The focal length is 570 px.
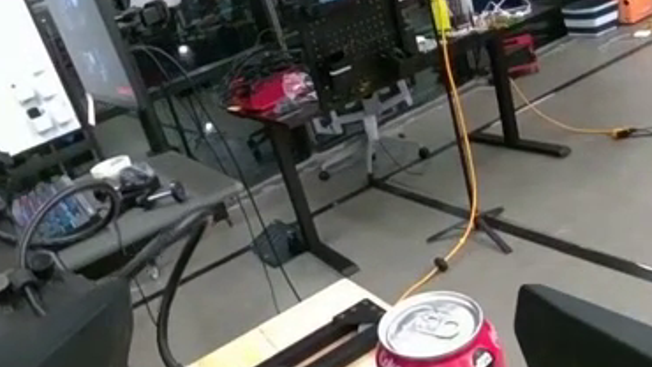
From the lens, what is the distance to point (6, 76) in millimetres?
2813

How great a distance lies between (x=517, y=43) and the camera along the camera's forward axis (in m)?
4.721

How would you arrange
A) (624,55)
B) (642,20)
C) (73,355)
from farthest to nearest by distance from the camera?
(642,20) → (624,55) → (73,355)

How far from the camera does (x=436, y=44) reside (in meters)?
2.640

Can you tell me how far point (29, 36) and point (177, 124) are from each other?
36.44 inches

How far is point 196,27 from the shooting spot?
11.520ft

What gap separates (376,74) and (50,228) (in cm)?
168.2

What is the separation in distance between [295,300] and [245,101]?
1.007m

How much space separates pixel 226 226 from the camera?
11.810ft

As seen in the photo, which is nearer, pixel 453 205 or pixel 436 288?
pixel 436 288

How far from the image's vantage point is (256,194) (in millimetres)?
3821

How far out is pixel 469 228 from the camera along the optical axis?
270.9 centimetres

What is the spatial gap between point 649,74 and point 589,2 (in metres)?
1.414

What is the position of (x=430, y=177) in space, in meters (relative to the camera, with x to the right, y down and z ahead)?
(0.612, -0.033, 3.423)

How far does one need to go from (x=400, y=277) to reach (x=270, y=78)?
1.115m

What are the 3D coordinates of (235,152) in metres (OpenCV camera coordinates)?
(-0.597, -0.199, 3.714)

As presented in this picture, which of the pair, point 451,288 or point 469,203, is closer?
point 451,288

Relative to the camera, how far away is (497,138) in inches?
140.09

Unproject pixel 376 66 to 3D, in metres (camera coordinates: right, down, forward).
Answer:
(0.208, -0.493, 2.455)

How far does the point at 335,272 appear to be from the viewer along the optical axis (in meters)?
2.711

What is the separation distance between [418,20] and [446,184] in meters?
0.981

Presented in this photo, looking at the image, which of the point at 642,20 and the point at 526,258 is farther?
the point at 642,20

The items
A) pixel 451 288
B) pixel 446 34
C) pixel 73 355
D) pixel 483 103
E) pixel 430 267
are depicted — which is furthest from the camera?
pixel 483 103
